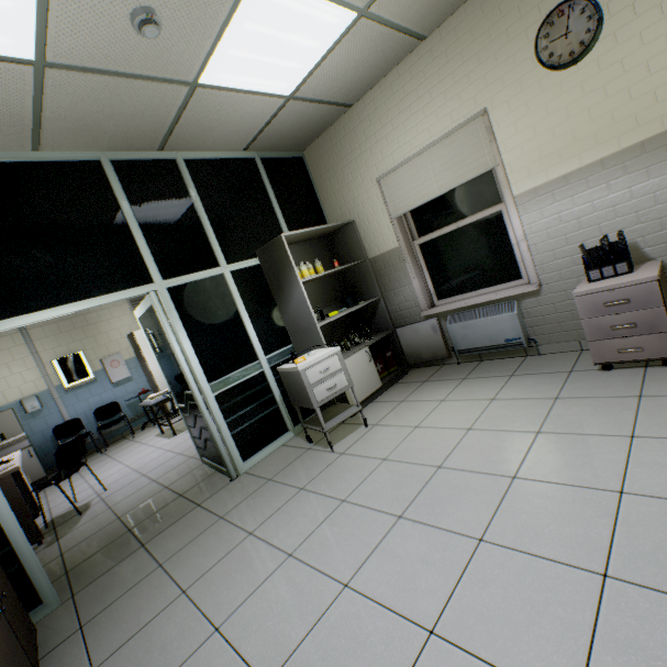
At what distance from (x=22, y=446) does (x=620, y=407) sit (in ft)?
28.4

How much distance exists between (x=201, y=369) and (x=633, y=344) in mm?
3652

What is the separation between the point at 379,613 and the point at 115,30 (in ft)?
11.3

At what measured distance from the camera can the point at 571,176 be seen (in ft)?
9.78

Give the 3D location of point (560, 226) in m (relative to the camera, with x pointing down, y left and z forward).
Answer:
(-0.96, -2.05, 3.15)

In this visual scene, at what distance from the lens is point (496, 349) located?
382 centimetres

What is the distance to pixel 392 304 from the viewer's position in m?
4.71

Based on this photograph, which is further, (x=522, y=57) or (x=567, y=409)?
(x=522, y=57)

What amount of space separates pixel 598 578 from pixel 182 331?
3361mm

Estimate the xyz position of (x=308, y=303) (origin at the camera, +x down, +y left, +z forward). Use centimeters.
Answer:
(-31, 27, 374)

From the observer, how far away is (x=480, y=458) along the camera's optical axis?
2.35 meters

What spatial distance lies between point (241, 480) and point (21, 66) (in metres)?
3.43

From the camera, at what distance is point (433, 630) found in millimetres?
1402

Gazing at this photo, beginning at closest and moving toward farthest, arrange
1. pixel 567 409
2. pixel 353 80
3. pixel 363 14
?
pixel 567 409 → pixel 363 14 → pixel 353 80

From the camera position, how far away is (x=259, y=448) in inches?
148

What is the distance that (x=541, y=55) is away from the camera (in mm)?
2806

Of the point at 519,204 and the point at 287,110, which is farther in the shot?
the point at 287,110

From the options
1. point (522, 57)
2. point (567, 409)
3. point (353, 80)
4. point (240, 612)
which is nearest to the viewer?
point (240, 612)

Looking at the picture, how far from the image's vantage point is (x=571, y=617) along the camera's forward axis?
4.15 feet

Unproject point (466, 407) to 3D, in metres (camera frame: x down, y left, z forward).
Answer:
(0.66, -1.19, 3.14)

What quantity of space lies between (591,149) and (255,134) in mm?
3215

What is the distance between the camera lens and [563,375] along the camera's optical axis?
3032mm

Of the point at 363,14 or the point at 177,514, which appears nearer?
the point at 363,14
